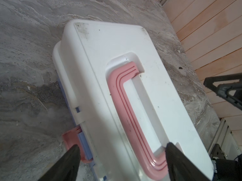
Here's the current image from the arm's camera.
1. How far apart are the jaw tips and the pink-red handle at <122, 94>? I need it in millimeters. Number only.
49
